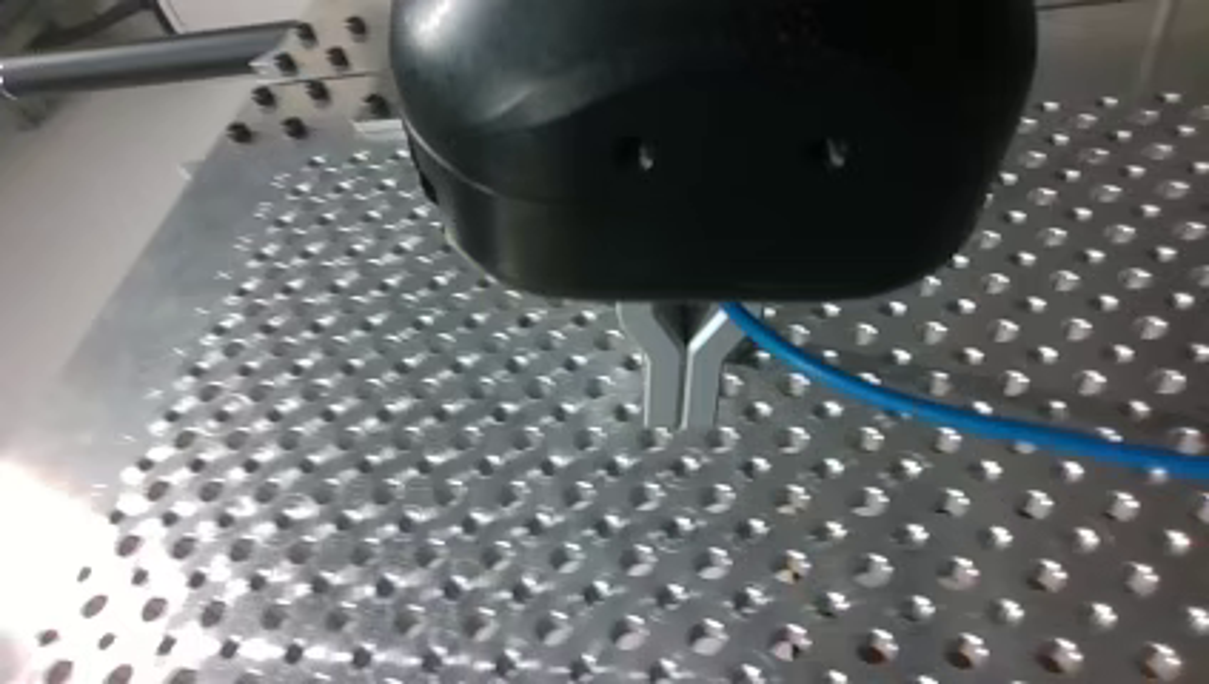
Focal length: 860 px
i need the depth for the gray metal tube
55.5 cm

